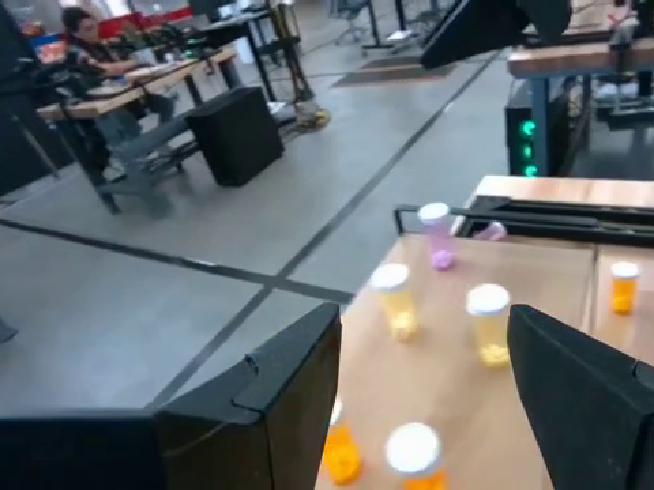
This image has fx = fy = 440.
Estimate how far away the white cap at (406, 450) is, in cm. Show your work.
Real size ≈ 2.7 cm
Edge pixels: (386, 450), (440, 450)
Size in the image = 440 - 386 = 54 px
Depth = focal length × real size / size in the image = 440 × 2.7 / 54 = 22.0 cm
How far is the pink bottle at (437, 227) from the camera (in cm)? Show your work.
Real size ≈ 6.4 cm
Edge pixels: (431, 203), (448, 267)
Size in the image = √((448 - 431)² + (267 - 203)²) = 66 px
Depth = focal length × real size / size in the image = 440 × 6.4 / 66 = 42.7 cm
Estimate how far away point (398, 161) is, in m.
2.95
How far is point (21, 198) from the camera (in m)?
3.86
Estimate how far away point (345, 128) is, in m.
3.69
